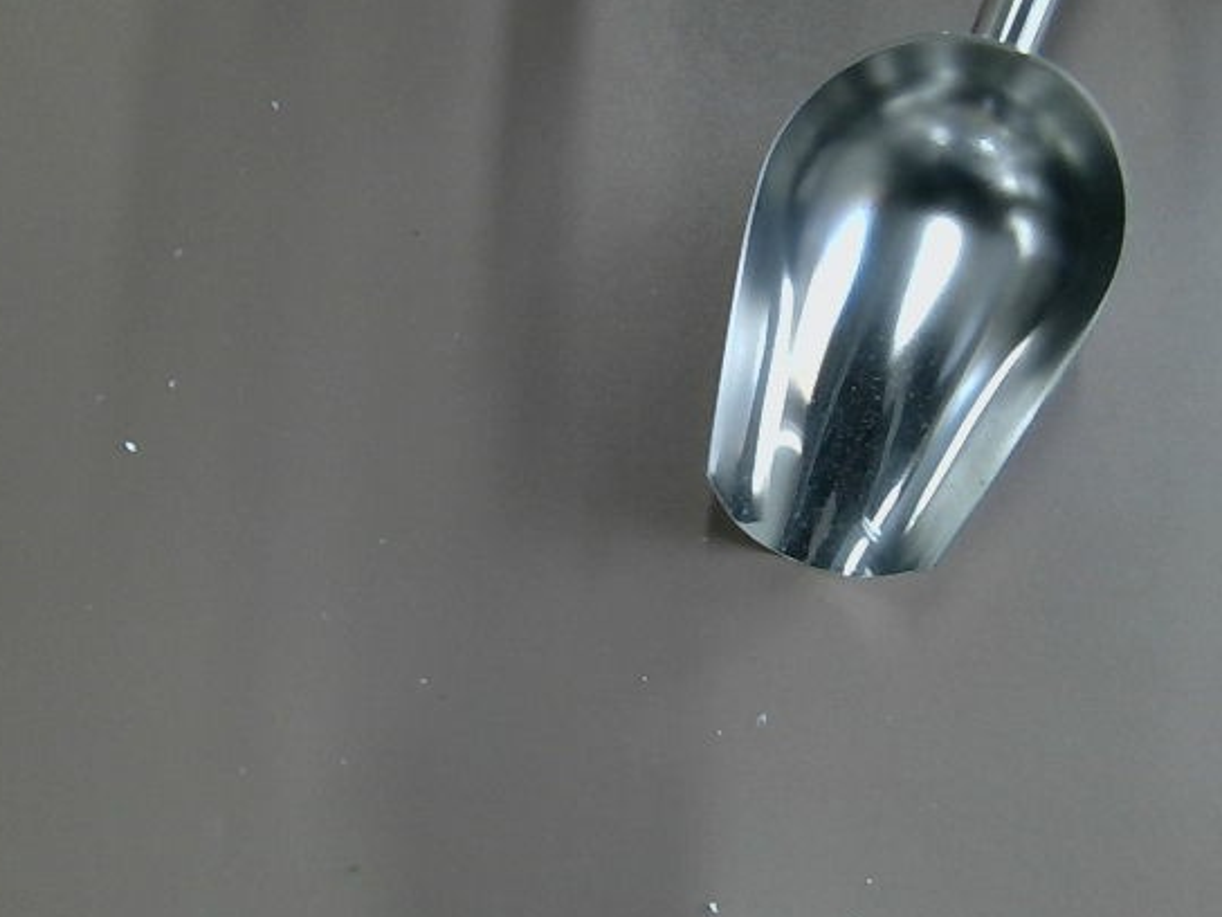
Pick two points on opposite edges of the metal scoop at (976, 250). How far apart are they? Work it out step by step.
True size ≈ 9.9 cm
Edge pixels: (758, 191), (1105, 285)
Apparent size = √((1105 - 758)² + (285 - 191)²) = 360 px
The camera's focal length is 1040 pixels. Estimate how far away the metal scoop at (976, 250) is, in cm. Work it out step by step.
Distance from the camera = focal length × true size / apparent size = 1040 × 9.9 / 360 = 28.6 cm
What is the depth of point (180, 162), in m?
0.338
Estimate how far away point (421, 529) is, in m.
0.318
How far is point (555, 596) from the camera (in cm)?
31.2
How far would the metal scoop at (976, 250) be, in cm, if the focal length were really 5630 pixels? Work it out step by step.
Distance from the camera = focal length × true size / apparent size = 5630 × 9.9 / 360 = 154.8 cm
